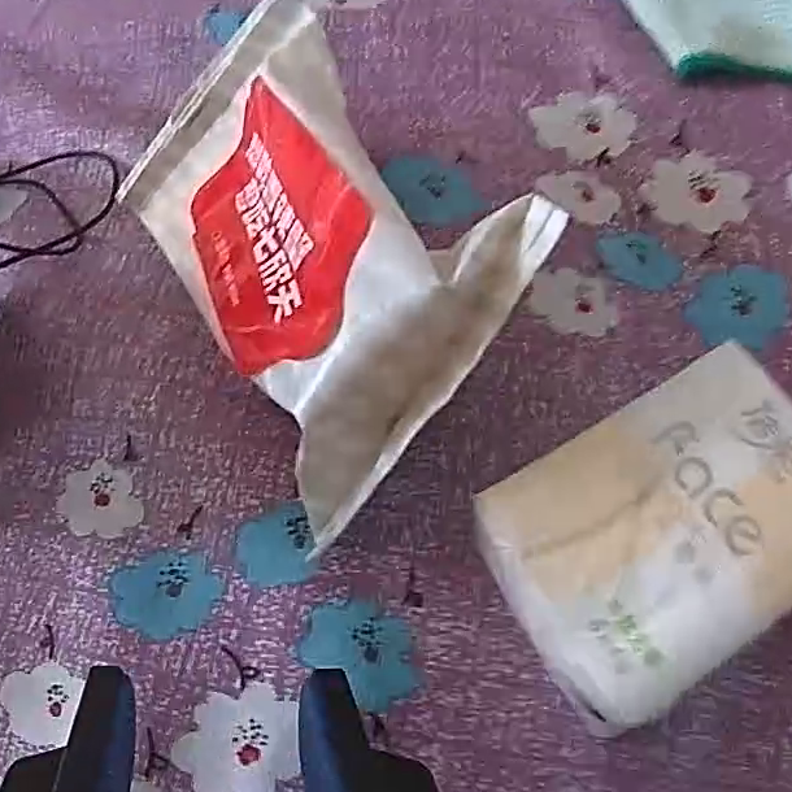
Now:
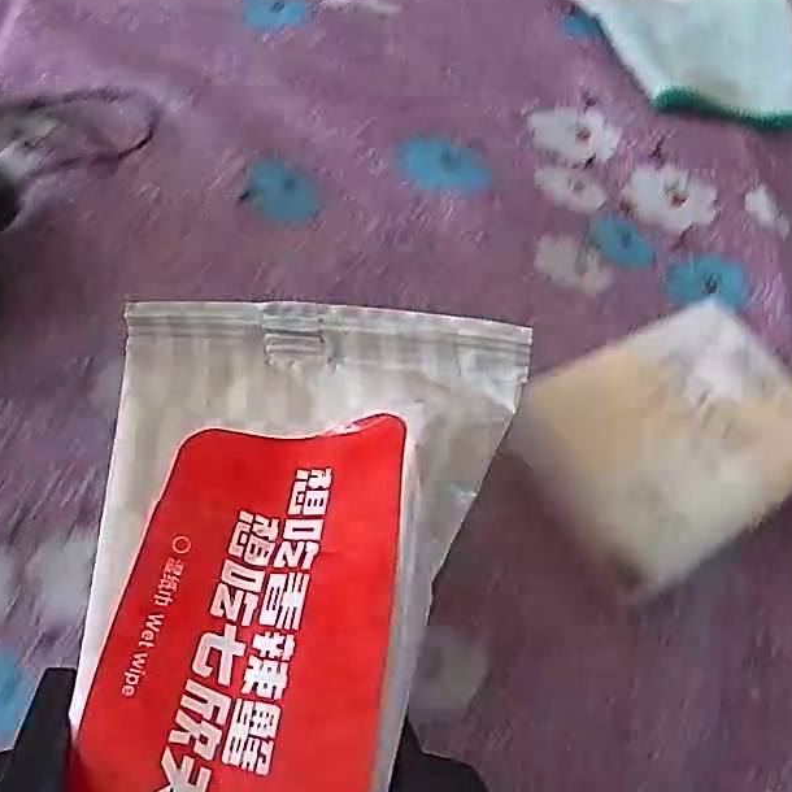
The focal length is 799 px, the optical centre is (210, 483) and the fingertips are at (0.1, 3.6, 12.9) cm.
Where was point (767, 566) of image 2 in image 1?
[786, 666]
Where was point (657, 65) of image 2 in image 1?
[676, 24]
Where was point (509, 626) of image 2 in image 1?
[471, 757]
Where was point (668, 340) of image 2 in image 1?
[668, 409]
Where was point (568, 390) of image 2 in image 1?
[531, 498]
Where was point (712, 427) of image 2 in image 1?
[711, 524]
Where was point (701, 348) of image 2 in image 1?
[709, 415]
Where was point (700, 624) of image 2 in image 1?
[696, 743]
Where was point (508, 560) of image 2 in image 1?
[475, 682]
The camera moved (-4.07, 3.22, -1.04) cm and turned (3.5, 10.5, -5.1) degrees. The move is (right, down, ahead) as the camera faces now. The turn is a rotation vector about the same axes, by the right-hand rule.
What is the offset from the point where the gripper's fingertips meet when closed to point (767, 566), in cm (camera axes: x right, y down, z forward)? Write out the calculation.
In image 1: (786, 666)
Lens distortion: large, but it mostly cancels out here
With the camera's turn undone = (786, 666) rotated by (-3.5, -10.5, 5.1) degrees = (577, 737)
Parallax in x = 577 - 767 = -190 px
Pixels from centre = 577 - 210 = 367 px
Depth = (focal length * move right - pixels from centre * move ahead) / parallax = (799 * (-4.07) - 367 * (-1.04)) / (-190) = (-3251.93 - (-381.68)) / (-190) = -2870.25 / (-190) = 15.1 cm
Right of the camera: about 12.9 cm
Down from the camera: about 1.9 cm
Offset = (right, down, depth) - fingertips = (12.9, 1.9, 15.1) - (0.1, 3.6, 12.9) = (12.8, -1.7, 2.2) cm
Is that point where the fingertips would close? no
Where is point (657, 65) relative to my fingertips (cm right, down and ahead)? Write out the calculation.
In image 1: (676, 24)
Lens distortion: large, but it mostly cancels out here
With the camera's turn undone = (676, 24) rotated by (-3.5, -10.5, 5.1) degrees = (518, 154)
Parallax in x = 518 - 657 = -139 px
Pixels from centre = 518 - 210 = 308 px
Depth = (focal length * move right - pixels from centre * move ahead) / parallax = (799 * (-4.07) - 308 * (-1.04)) / (-139) = (-3251.93 - (-320.32)) / (-139) = -2931.61 / (-139) = 21.1 cm
Right of the camera: about 15.1 cm
Down from the camera: about -14.1 cm
Offset = (right, down, depth) - fingertips = (15.1, -14.1, 21.1) - (0.1, 3.6, 12.9) = (15.0, -17.7, 8.2) cm
Is that point where the fingertips would close? no
